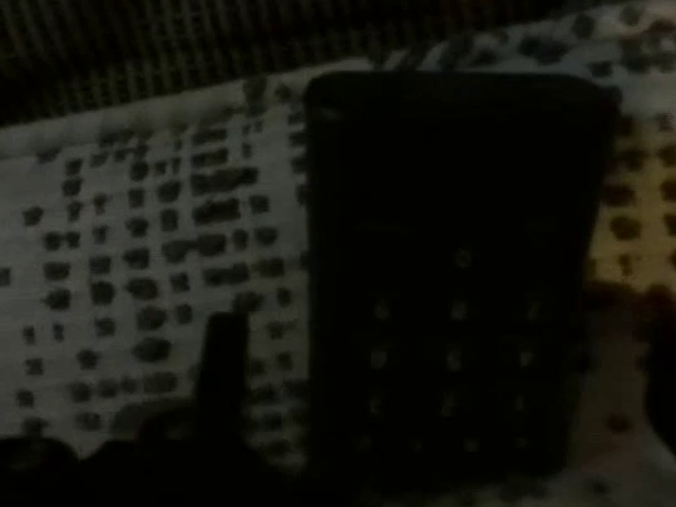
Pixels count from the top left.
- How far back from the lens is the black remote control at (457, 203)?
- Relative to the camera, the black remote control at (457, 203) sits at a depth of 15.4 centimeters.
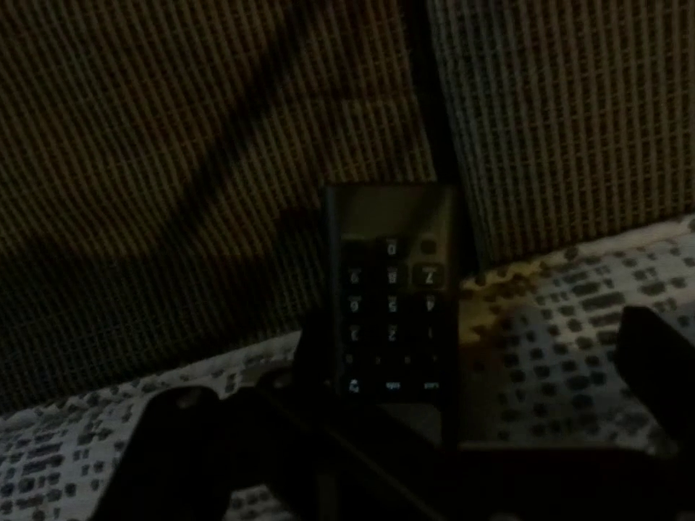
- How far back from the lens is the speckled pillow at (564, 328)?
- Relative to the camera, the speckled pillow at (564, 328) sits at a depth of 18.9 centimeters.
